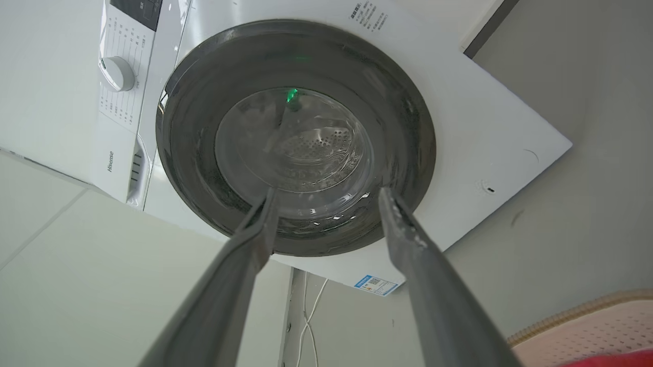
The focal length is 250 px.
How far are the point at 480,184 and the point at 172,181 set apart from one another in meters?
0.636

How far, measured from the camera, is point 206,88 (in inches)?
14.52

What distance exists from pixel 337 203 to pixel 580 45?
2.322ft

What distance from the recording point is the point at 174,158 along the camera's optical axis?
455 mm

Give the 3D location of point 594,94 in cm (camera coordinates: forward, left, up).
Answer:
(51.2, -57.7, 19.1)

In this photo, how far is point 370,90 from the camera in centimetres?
37.3

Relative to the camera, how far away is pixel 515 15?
0.821 m

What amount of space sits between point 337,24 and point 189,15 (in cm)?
21.8

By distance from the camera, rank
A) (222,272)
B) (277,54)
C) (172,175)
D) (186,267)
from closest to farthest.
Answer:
(222,272) < (277,54) < (172,175) < (186,267)

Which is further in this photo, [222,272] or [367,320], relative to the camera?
[367,320]

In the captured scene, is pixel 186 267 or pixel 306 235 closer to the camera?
pixel 306 235

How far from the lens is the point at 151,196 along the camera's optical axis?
54.4 cm

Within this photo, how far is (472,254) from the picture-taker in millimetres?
632

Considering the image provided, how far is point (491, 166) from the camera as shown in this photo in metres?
0.516

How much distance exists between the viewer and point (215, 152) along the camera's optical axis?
1.562 feet

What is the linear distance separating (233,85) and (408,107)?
265mm

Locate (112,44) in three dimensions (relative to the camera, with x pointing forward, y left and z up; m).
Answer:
(0.391, 0.350, 0.228)

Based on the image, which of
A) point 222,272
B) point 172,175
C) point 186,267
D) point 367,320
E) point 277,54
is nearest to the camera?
point 222,272

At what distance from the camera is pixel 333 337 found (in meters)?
1.039

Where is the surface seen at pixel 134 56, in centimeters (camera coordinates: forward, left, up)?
(39.9, 31.8, 21.1)

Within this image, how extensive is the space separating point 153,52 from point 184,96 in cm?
10.7

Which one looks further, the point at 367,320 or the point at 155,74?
the point at 367,320

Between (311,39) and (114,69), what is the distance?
341mm
